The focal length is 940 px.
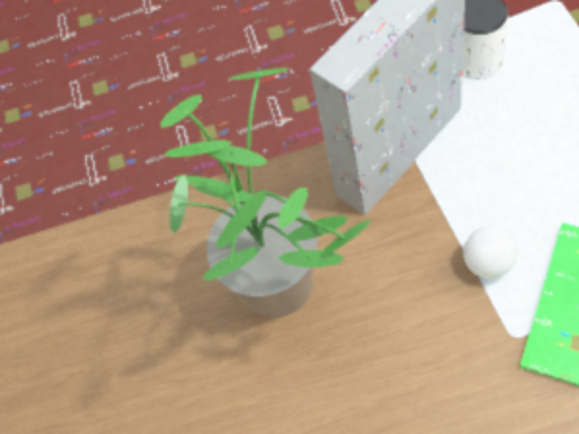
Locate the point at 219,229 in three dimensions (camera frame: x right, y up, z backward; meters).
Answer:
(-0.086, -0.015, -1.152)

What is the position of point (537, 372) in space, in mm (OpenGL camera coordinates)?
(299, -188, -1138)

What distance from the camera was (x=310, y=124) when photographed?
233.4cm

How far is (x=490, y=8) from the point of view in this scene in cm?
126.0

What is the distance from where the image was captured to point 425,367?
1163 mm

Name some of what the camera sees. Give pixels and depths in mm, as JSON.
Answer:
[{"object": "ball", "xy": [490, 252], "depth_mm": 1150}]

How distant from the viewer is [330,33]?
2.46 meters

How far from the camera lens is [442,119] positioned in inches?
50.64

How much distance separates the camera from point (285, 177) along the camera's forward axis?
4.314ft

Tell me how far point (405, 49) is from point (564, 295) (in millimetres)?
370

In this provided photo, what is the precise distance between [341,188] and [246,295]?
22.9 centimetres

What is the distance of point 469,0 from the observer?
127.1 cm

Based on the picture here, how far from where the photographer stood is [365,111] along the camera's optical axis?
1076 millimetres
